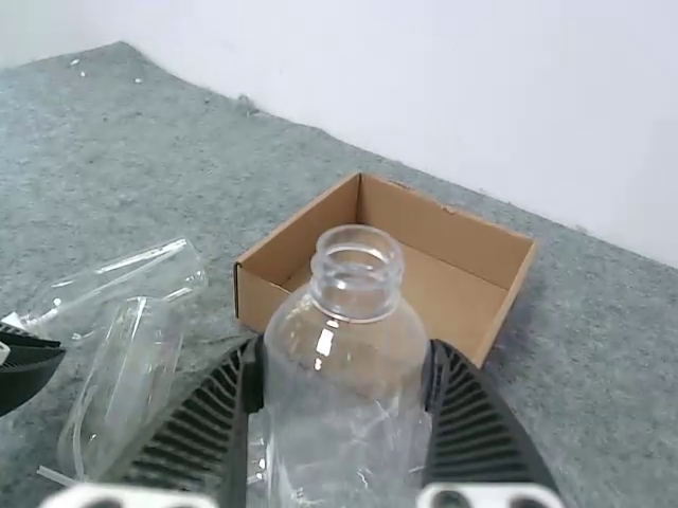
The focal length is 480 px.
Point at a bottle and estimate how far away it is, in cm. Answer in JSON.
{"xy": [346, 343], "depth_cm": 11.4}
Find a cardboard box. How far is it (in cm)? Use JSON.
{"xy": [467, 265], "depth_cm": 39.4}
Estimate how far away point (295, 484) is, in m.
0.13
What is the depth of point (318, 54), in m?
0.54
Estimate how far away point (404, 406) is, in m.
0.12
